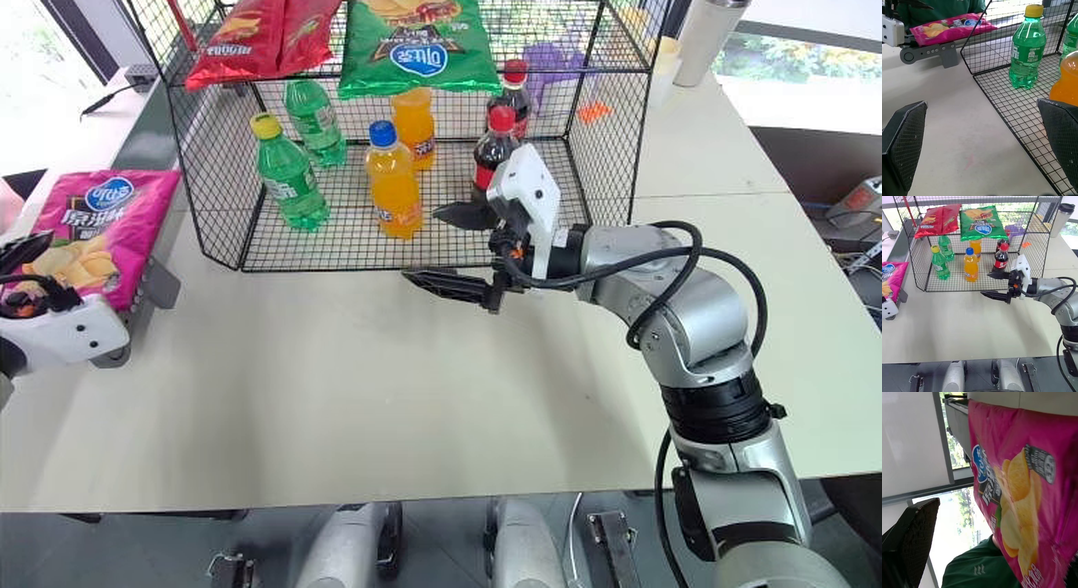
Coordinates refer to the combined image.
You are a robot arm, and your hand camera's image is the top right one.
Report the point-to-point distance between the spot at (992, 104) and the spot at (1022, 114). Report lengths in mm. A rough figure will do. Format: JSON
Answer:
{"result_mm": 59}
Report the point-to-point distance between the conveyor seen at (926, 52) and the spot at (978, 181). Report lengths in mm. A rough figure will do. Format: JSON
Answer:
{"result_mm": 309}
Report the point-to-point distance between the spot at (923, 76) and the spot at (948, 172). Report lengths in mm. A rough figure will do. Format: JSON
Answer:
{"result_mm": 266}
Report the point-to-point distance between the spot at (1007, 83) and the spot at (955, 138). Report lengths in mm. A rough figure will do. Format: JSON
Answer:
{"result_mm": 183}
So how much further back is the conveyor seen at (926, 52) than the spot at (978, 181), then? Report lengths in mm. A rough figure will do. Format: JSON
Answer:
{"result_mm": 174}
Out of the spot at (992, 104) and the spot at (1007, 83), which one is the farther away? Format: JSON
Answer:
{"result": "spot at (1007, 83)"}
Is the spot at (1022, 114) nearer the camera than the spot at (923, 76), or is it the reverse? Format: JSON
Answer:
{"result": "spot at (1022, 114)"}
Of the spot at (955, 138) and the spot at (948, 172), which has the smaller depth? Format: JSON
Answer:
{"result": "spot at (948, 172)"}
